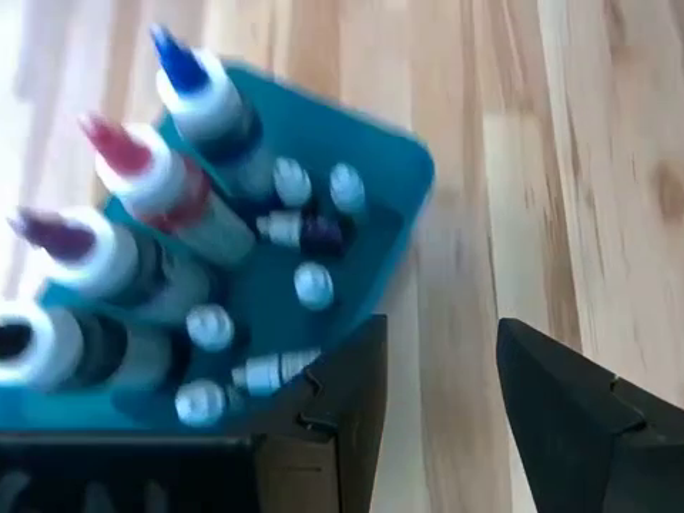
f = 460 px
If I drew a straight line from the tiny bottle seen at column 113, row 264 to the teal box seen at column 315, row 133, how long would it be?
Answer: About 0.107 meters apart.
